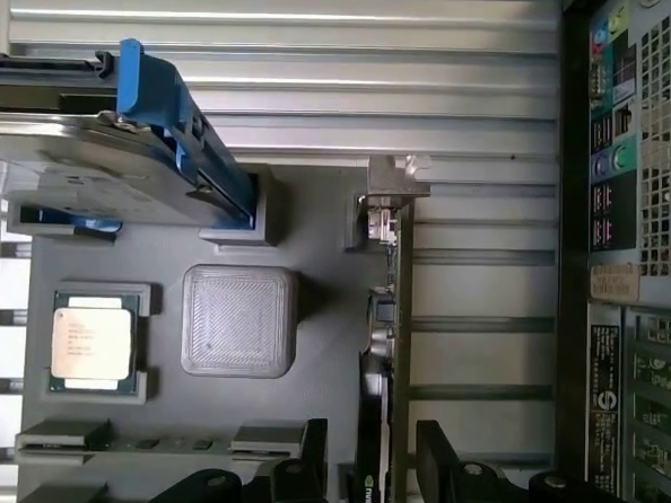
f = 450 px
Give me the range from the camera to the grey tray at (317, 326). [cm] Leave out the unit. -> 25.3
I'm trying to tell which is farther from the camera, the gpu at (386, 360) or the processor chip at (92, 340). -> processor chip
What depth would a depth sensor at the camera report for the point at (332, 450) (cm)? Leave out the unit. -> 24.9
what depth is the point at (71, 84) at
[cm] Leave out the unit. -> 10.6
